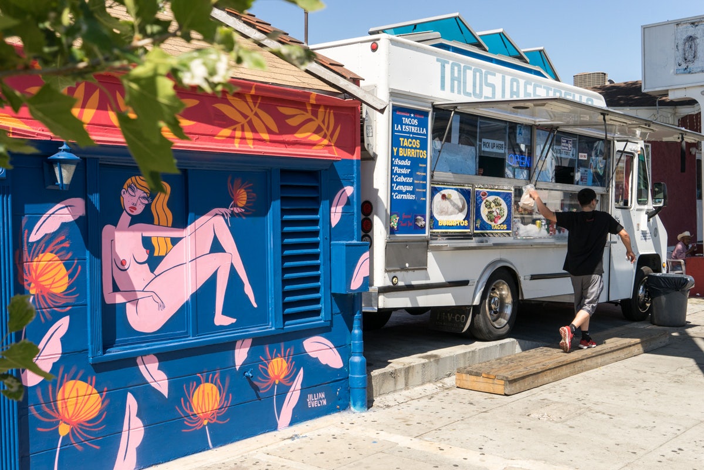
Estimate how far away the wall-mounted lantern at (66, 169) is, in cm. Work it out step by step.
Endpoints: (66, 143), (47, 188)
Actual size ≈ 28.6 cm
Size in pixels = √((66 - 47)² + (188 - 143)²) = 49 px
Focal length ≈ 740 px
Distance = focal length × actual size / size in pixels = 740 × 28.6 / 49 = 431.9 cm
